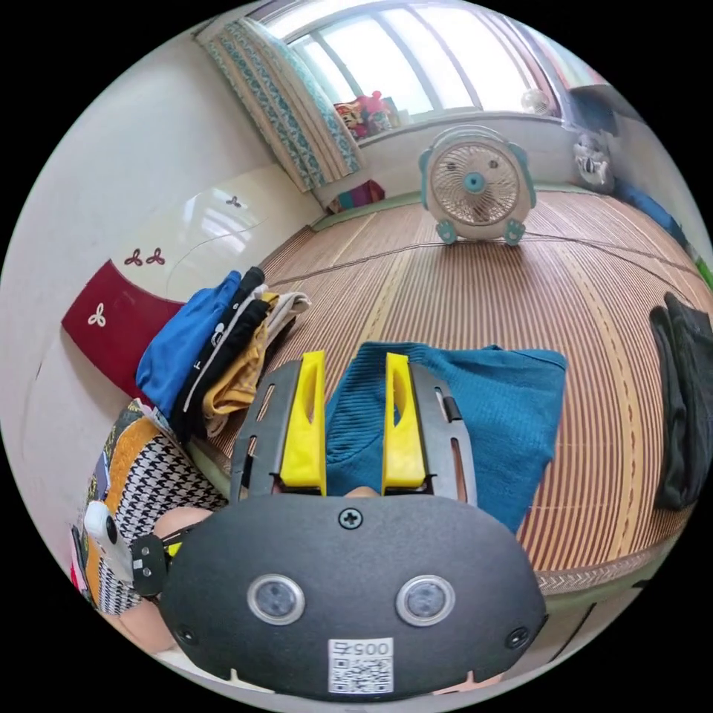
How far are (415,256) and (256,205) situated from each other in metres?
1.02

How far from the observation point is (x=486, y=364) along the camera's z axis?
8.41 inches

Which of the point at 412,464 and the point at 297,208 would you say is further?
the point at 297,208

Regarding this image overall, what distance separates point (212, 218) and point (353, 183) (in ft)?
3.03

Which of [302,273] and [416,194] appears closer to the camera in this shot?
[302,273]

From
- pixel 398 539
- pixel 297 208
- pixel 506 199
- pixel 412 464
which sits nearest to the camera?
pixel 398 539

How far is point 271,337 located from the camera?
43.0cm

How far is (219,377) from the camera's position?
326mm

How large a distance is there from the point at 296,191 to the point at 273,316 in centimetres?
128.1

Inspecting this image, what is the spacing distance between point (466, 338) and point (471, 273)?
0.564 ft

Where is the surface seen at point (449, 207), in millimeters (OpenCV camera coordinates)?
(211, -357, 382)

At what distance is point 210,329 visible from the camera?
1.014ft

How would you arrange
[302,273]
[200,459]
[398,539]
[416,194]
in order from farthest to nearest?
[416,194] → [302,273] → [200,459] → [398,539]

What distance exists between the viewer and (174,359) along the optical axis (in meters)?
0.28

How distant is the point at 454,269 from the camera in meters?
0.38

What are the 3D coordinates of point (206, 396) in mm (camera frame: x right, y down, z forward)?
(-264, 61, 299)

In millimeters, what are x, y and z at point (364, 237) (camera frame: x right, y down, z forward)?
(19, -485, 738)

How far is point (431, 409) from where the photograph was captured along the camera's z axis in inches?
3.20

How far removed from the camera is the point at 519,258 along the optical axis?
1.079 ft

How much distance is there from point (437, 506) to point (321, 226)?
4.753 feet

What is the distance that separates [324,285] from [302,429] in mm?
568

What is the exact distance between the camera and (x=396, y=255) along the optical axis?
0.51 metres

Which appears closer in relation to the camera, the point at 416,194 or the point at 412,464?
the point at 412,464
